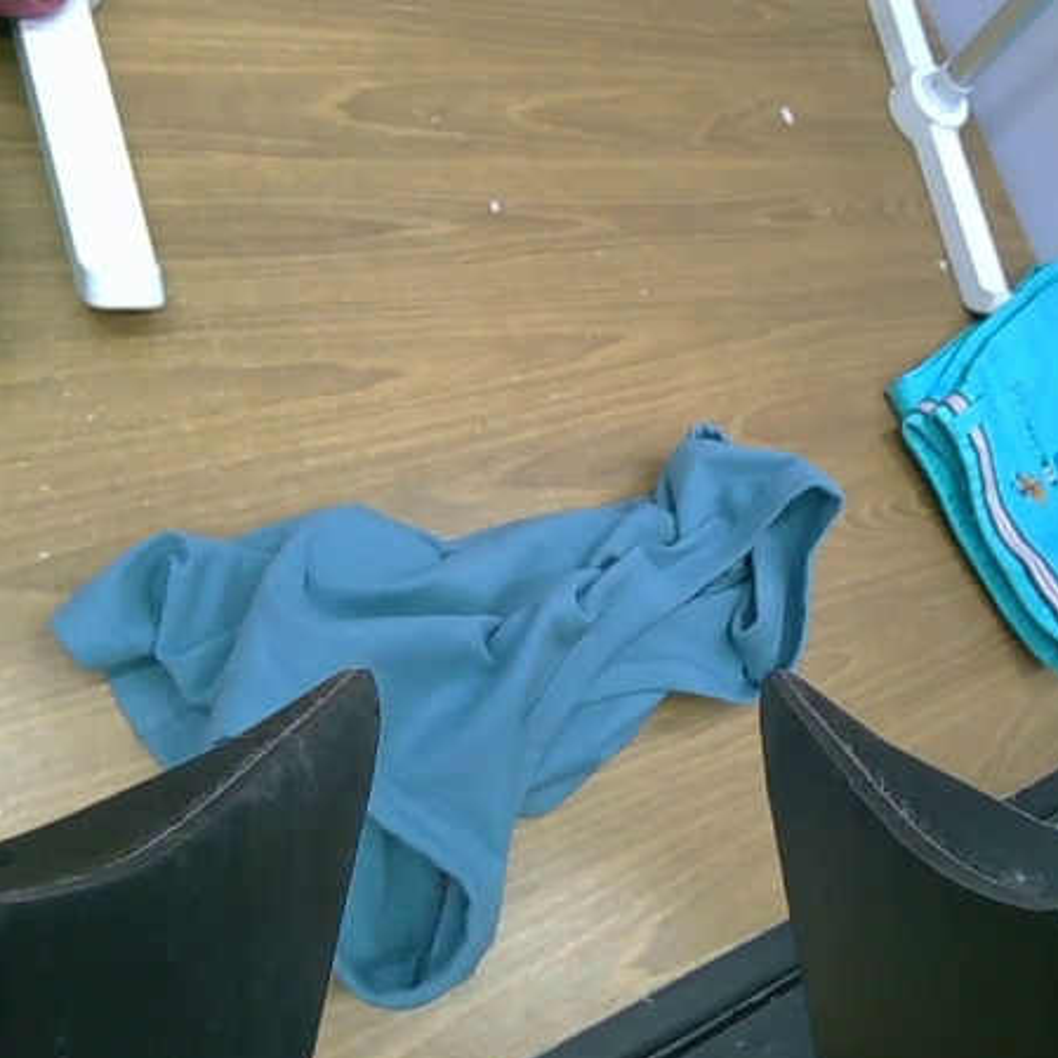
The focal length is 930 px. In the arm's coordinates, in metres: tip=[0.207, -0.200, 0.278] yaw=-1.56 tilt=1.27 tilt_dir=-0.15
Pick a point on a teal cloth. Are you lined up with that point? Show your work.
Teal cloth: at (524, 646)
Going straight down, the gripper lands at: (284, 826)
Offset right in the image ≈ 0.075 m
Offset up in the image ≈ 0.069 m
Image right, in the arm's axes = (cos(yaw), sin(yaw)) = (cos(-1.56), sin(-1.56)) = (0.011, -1.000)
Image up, in the arm's axes = (-sin(yaw), cos(yaw)) = (1.000, 0.011)
Move = offset right * image right + offset up * image up = 0.075 * (0.011, -1.000) + 0.069 * (1.000, 0.011) = (0.070, -0.074) m
Target = tip + move = (0.207, -0.200) + (0.070, -0.074) = (0.277, -0.274) m
Length of the move = sqrt(0.070^2 + (-0.074)^2) = 0.102 m
Lined up (within 0.02 m)? 0.102 >= 0.02, so no
